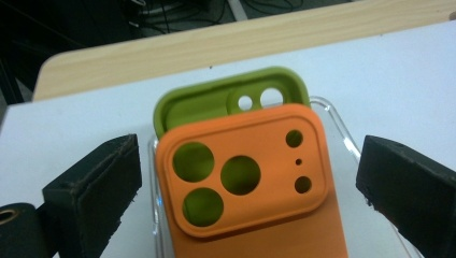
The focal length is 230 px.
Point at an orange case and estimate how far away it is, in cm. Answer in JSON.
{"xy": [275, 219], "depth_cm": 9.9}
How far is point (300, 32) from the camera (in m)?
0.31
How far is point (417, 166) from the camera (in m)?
0.07
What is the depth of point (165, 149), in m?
0.10
